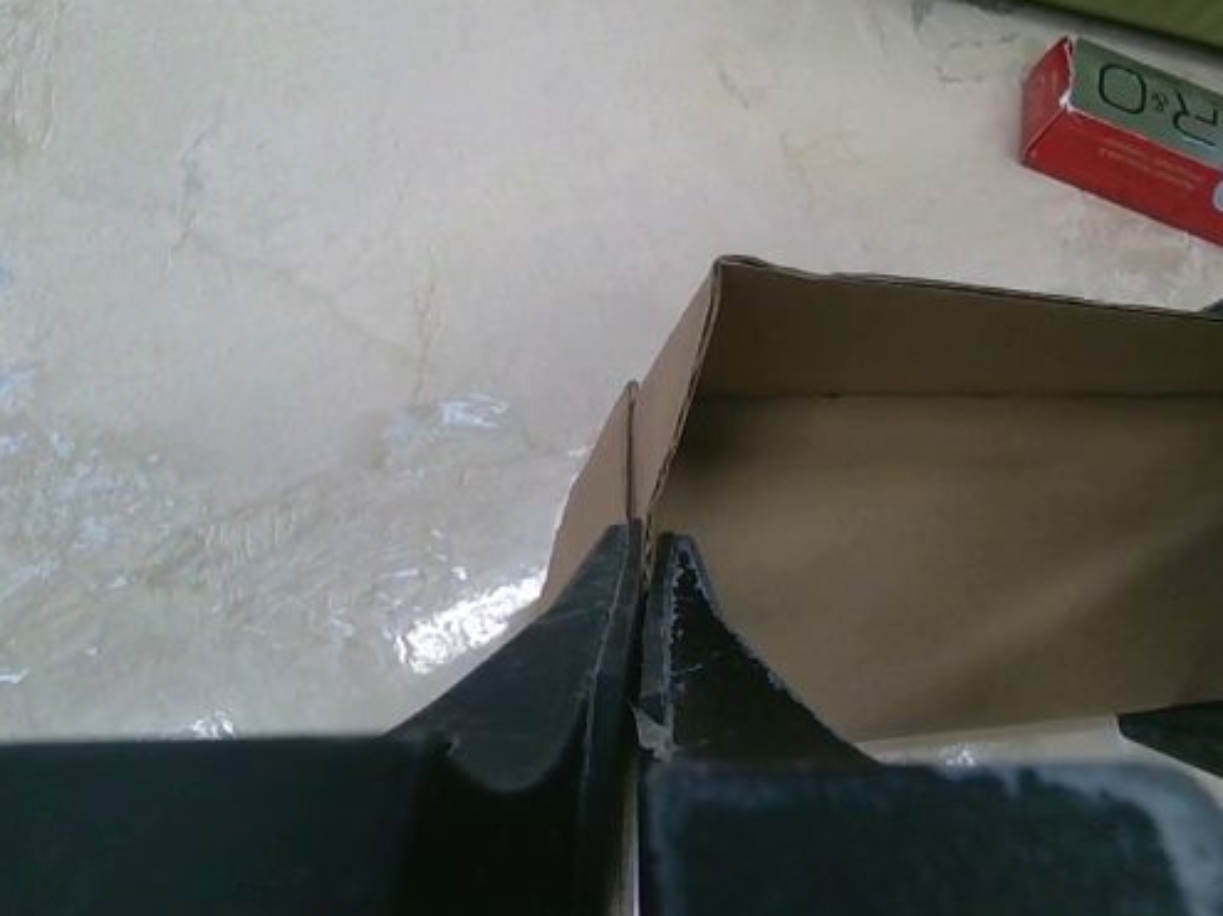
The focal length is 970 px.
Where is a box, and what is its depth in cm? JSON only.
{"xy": [1137, 137], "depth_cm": 42.5}
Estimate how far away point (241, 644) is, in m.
0.30
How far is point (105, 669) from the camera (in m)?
0.29
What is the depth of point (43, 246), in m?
0.33
